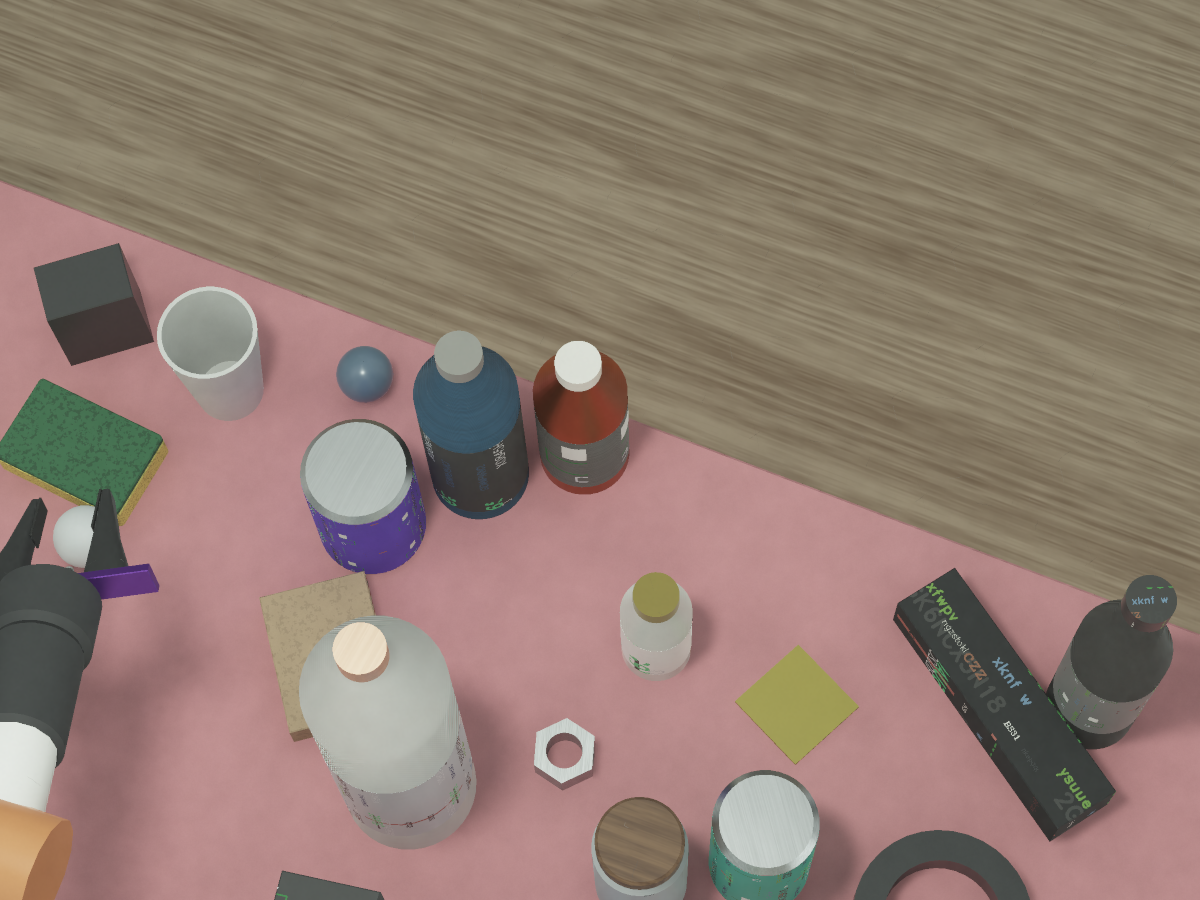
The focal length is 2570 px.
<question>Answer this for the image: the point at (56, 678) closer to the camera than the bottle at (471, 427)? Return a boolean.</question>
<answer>True</answer>
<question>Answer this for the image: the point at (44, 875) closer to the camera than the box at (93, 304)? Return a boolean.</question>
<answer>True</answer>
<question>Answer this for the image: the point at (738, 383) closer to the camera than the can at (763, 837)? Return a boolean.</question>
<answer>False</answer>
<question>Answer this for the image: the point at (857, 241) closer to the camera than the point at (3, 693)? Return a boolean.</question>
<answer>False</answer>
